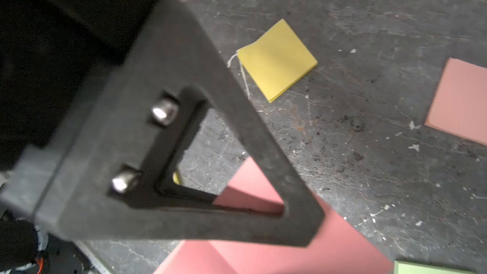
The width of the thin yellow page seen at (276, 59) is 7.8 cm.
